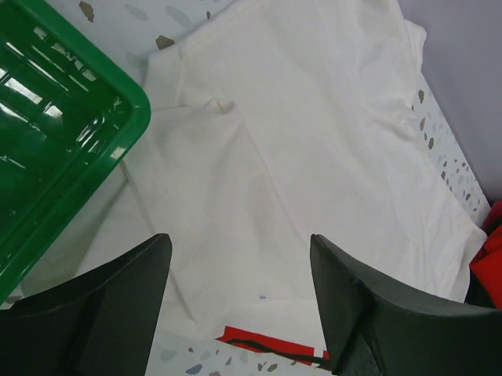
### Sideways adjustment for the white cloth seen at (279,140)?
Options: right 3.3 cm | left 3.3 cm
right 3.3 cm

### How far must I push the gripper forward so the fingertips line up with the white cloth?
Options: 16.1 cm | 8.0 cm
16.1 cm

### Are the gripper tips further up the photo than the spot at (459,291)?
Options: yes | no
yes

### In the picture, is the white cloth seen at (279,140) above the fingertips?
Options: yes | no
yes

